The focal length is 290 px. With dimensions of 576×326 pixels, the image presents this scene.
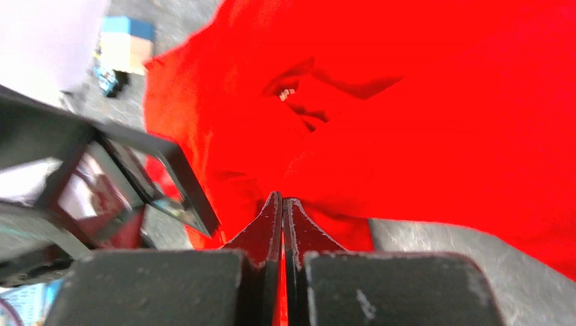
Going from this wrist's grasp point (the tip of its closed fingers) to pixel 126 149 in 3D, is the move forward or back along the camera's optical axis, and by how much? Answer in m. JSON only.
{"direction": "forward", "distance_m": 0.020}

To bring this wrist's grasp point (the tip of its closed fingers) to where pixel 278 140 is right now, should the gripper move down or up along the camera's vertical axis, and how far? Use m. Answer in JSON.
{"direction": "up", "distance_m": 0.034}

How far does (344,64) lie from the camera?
0.694 ft

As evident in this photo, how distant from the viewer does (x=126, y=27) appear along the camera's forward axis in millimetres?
357

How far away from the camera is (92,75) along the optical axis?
491 mm

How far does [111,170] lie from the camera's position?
185 mm

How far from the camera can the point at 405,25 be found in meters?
0.187

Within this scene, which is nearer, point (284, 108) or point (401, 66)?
point (401, 66)

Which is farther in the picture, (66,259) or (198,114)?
(66,259)

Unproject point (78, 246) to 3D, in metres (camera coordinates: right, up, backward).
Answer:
(-0.100, -0.040, -0.139)

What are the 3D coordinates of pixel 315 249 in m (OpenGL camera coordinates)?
(0.008, -0.023, -0.078)

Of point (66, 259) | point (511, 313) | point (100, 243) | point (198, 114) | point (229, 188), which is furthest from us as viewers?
point (66, 259)

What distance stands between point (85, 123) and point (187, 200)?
0.080 meters

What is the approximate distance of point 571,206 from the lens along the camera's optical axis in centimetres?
14.3

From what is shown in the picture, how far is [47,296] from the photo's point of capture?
2.045 ft

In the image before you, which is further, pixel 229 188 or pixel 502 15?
pixel 229 188

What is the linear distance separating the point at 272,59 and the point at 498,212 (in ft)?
0.622

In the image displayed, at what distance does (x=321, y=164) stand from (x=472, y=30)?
4.75 inches

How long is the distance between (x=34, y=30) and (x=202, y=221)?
0.503 m

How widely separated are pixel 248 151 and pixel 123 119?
303 millimetres

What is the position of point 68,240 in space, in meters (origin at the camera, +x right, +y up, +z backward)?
(-0.100, -0.035, -0.133)

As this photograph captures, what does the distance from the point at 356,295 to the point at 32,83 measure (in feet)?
2.266

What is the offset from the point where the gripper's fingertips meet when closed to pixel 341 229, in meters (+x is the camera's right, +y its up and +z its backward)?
(0.040, -0.030, -0.057)

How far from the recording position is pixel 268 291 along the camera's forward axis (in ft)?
0.165

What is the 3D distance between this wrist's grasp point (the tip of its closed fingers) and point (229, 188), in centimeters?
10.7

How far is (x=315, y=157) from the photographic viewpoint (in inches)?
5.88

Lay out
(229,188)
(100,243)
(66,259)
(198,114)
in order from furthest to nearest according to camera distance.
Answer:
(66,259), (198,114), (229,188), (100,243)
